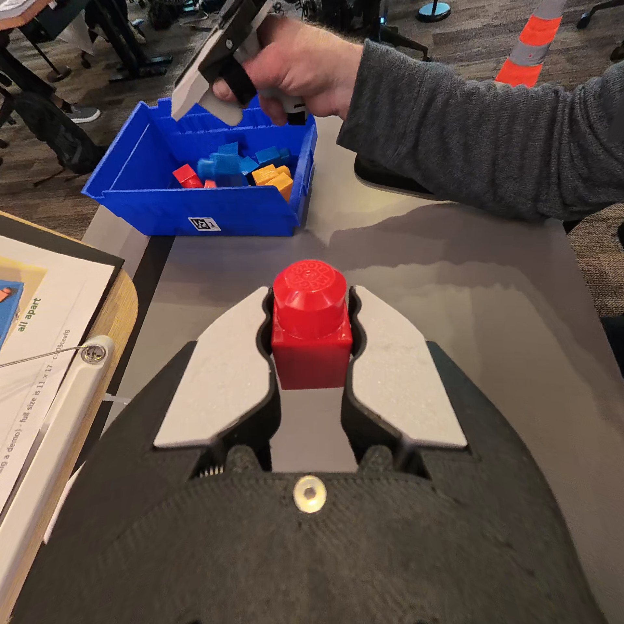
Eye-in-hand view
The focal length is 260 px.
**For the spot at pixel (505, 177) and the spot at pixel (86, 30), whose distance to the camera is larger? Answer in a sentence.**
Out of the spot at pixel (505, 177) and the spot at pixel (86, 30), the one further from the camera is the spot at pixel (86, 30).

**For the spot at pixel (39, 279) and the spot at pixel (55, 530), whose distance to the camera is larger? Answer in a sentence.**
Out of the spot at pixel (39, 279) and the spot at pixel (55, 530), the one further from the camera is the spot at pixel (39, 279).

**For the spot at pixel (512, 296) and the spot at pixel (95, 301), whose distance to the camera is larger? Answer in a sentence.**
Out of the spot at pixel (512, 296) and the spot at pixel (95, 301), the one further from the camera is the spot at pixel (512, 296).

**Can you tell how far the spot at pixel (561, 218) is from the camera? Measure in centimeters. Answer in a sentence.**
The distance between the camera and the spot at pixel (561, 218) comes out to 31.8 centimetres.

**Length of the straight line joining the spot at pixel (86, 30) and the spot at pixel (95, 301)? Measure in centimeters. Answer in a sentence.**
The spot at pixel (86, 30) and the spot at pixel (95, 301) are 359.9 centimetres apart.

